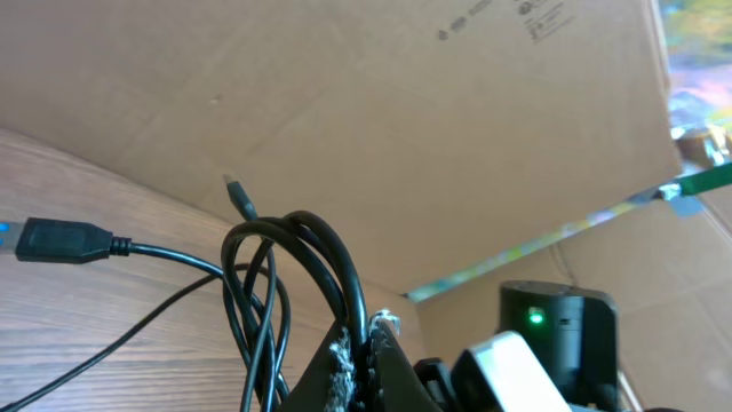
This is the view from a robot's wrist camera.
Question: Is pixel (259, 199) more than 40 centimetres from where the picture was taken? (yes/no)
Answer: Yes

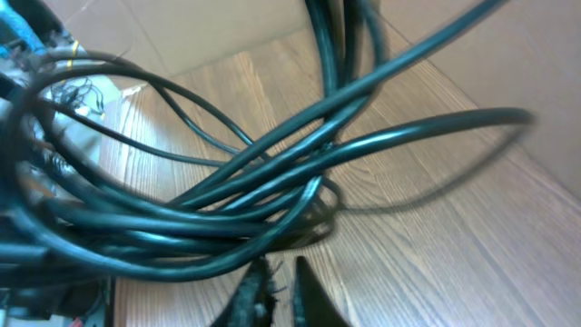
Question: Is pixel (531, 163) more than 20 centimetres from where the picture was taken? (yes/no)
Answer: Yes

